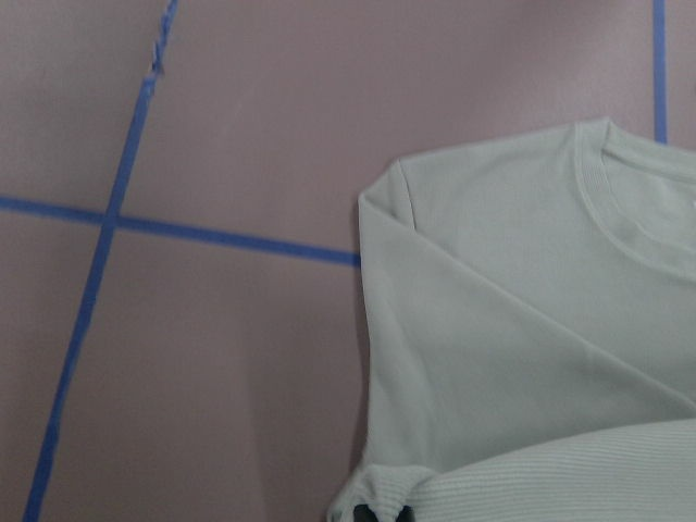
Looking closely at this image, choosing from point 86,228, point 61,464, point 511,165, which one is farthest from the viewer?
point 511,165

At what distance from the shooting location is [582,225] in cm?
37.0

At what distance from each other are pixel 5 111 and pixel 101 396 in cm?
22.7

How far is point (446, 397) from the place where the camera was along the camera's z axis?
335 mm

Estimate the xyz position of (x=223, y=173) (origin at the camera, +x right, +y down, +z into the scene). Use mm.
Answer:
(-92, -66, 371)

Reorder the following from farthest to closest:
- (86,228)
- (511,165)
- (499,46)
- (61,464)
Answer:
1. (499,46)
2. (511,165)
3. (86,228)
4. (61,464)

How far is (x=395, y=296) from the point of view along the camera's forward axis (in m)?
0.348

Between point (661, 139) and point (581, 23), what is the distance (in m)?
0.116

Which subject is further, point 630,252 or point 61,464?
point 630,252

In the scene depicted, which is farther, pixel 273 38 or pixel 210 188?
pixel 273 38

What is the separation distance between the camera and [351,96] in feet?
1.278

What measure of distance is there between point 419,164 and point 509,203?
72 millimetres

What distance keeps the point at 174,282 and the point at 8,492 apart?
165 mm

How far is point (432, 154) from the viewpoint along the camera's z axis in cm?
38.0

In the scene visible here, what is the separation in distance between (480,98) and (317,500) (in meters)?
0.313

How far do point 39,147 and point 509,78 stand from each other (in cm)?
36.0

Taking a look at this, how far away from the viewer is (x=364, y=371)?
0.338m

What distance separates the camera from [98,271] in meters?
0.350

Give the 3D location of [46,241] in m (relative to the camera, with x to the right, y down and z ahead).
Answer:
(-0.211, -0.015, 0.352)

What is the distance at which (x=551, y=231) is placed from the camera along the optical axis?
36.8 centimetres

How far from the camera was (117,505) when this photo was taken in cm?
31.5

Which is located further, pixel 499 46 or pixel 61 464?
pixel 499 46

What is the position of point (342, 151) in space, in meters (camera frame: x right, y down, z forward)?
(-0.005, -0.084, 0.378)
